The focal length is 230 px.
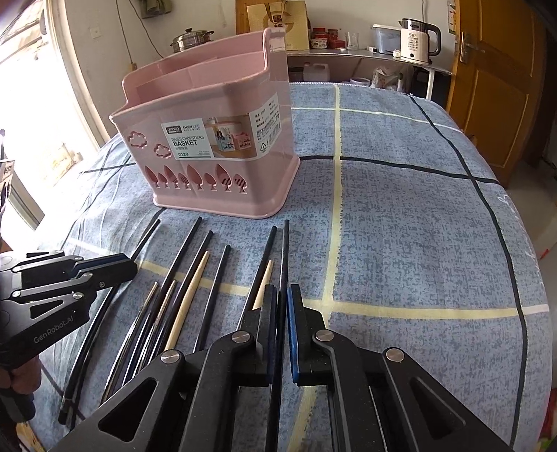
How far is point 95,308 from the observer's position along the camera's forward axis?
0.459 ft

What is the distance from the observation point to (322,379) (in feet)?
0.209

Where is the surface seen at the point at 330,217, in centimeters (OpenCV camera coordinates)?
(3.9, -0.6, 17.0)

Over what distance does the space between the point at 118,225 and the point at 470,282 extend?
325 mm

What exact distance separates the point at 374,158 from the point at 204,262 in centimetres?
19.1

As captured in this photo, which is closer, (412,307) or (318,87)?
(412,307)

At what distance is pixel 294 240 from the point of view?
0.161 m

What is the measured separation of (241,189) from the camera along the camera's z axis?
0.565 ft

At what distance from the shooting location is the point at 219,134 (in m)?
0.134

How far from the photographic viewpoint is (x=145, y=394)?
0.047m

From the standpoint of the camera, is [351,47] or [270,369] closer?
[270,369]

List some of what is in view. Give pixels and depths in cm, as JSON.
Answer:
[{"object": "pink basket", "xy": [215, 172], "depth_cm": 16.4}]

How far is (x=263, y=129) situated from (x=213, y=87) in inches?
1.71

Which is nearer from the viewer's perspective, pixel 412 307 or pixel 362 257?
pixel 412 307

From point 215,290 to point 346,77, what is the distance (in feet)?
4.985

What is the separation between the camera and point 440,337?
0.322ft

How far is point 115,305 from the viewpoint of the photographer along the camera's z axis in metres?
0.141

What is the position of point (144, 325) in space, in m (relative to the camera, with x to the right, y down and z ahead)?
(-0.096, 0.070, 0.129)
